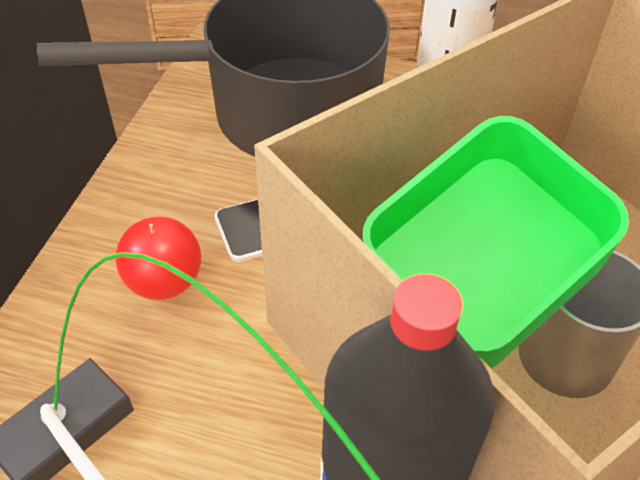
Q1. What's the camera's distance to the bottle seen at (408, 392)? (in m)
A1. 0.339 m or so.

Q2. How far back from the lens is the mug seen at (581, 346)? (in m)
A2. That's 0.581 m.

Q3. Checking: how far is the pot seen at (266, 52) from my camera right now? (in m)
A3. 0.926 m, roughly.

Q4. Is the bin seen at (501, 231) in excess of 1.3 m from the lens?
A4. no

Q5. Judging from the image, how far is the mug seen at (581, 346) from the bin seen at (501, 231)? (in m)
A5. Roughly 0.109 m.

Q6. How much distance lies between the bottle seen at (408, 392) and the pot seen at (266, 52), point to point? (in m)
A6. Close to 0.669 m.

Q7. Between the point at (628, 90) and the point at (270, 104), how far is it? (in m)
A7. 0.353 m or so.

Q8. From the camera, how far is the point at (628, 90)? (in m)
A8. Looks like 0.723 m.

